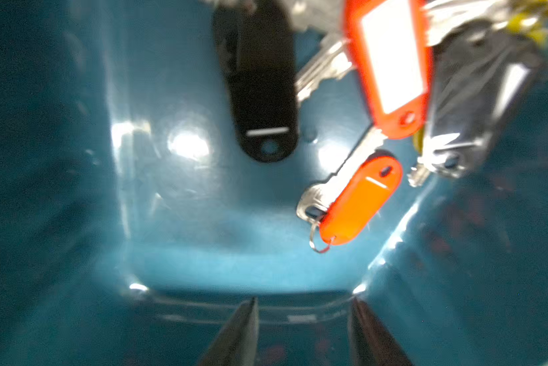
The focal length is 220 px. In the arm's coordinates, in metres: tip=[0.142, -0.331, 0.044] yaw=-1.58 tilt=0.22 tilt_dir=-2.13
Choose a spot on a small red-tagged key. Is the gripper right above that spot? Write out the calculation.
Small red-tagged key: pixel (385, 22)
Going straight down, the gripper lands at: (288, 262)
Offset right in the image ≈ 0.029 m
Offset up in the image ≈ 0.096 m
Image right, in the arm's axes = (cos(yaw), sin(yaw)) = (cos(-1.58), sin(-1.58)) = (-0.009, -1.000)
Image up, in the arm's axes = (-sin(yaw), cos(yaw)) = (1.000, -0.009)
Move = offset right × image right + offset up × image up = 0.029 × (-0.009, -1.000) + 0.096 × (1.000, -0.009) = (0.096, -0.030) m
New position = tip + move = (0.142, -0.331) + (0.096, -0.030) = (0.238, -0.361) m
Length of the move = √(0.096² + (-0.030)²) = 0.101 m
Lined up (within 0.02 m)? 0.101 ≥ 0.02, so no
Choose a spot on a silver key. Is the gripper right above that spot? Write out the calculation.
Silver key: pixel (320, 194)
Going straight down, the gripper lands at: (288, 262)
Offset right in the image ≈ 0.016 m
Offset up in the image ≈ 0.039 m
Image right, in the arm's axes = (cos(yaw), sin(yaw)) = (cos(-1.58), sin(-1.58)) = (-0.009, -1.000)
Image up, in the arm's axes = (-sin(yaw), cos(yaw)) = (1.000, -0.009)
Move = offset right × image right + offset up × image up = 0.016 × (-0.009, -1.000) + 0.039 × (1.000, -0.009) = (0.039, -0.016) m
New position = tip + move = (0.142, -0.331) + (0.039, -0.016) = (0.181, -0.347) m
Length of the move = √(0.039² + (-0.016)²) = 0.042 m
Lined up (within 0.02 m)? 0.042 ≥ 0.02, so no
